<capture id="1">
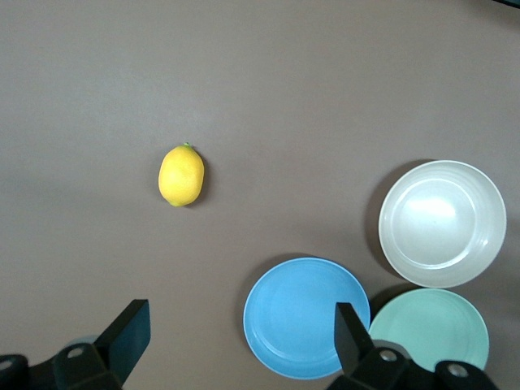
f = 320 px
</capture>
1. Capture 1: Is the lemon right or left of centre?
Left.
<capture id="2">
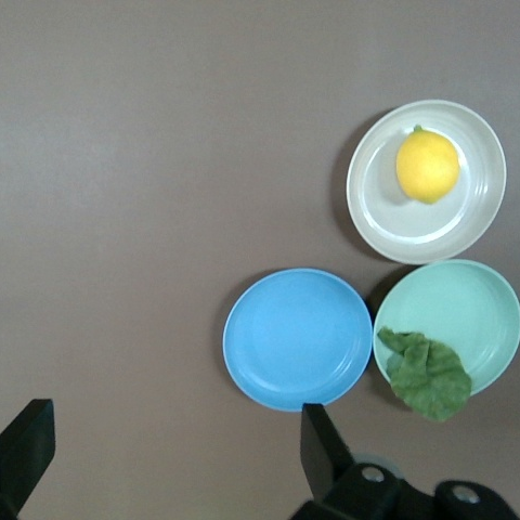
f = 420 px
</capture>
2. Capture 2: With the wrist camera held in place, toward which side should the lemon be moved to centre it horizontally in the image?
Left.
